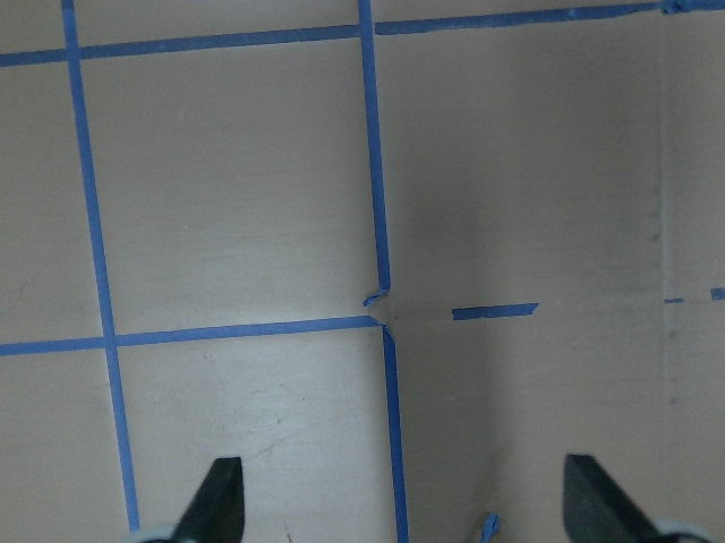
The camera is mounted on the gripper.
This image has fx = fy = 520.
From where the picture was taken, the point at x=303, y=281 is about 18 inches away.
Measured from the camera, the point at x=173, y=501 is 19 inches away.
The point at x=54, y=248 lies at roughly 18 inches from the camera.
The depth at the point at x=425, y=72 is 17 inches.
The camera is separated from the point at x=204, y=125 by 17 inches.
